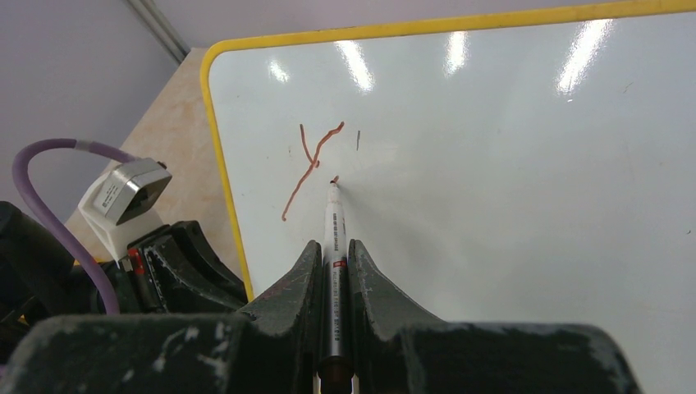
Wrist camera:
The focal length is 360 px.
the whiteboard at column 492, row 164 depth value ... 6.9 inches
the marker at column 334, row 217 z distance from camera ... 6.0 inches
pixel column 386, row 66 range from camera ... 6.9 inches
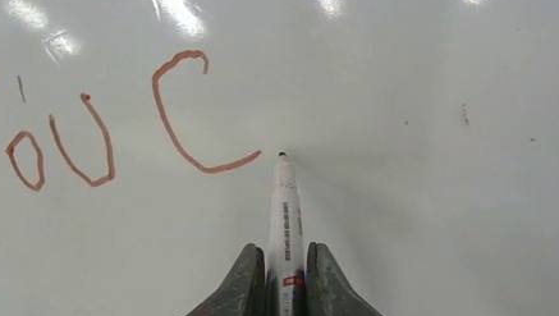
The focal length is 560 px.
the thin white marker at column 284, row 221 depth value ... 6.2 inches
pixel column 473, row 275 z distance from camera ... 9.0 inches
pixel column 280, row 297 range from camera ... 4.6 inches
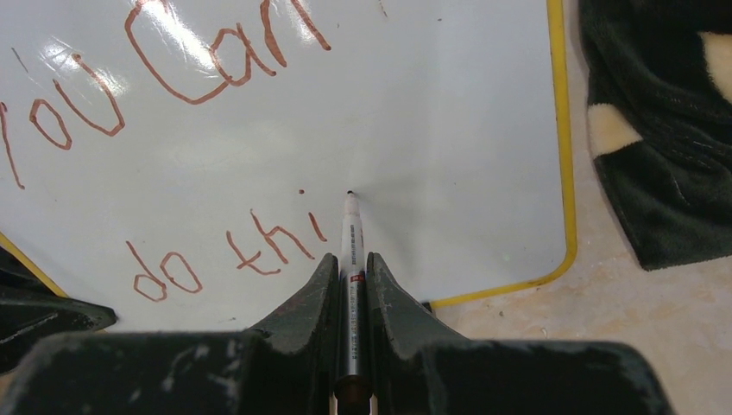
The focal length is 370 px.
the marker at column 350, row 226 depth value ... 6.8 inches
the whiteboard at column 432, row 104 z distance from camera ... 7.2 inches
pixel column 697, row 241 range from camera ... 9.6 inches
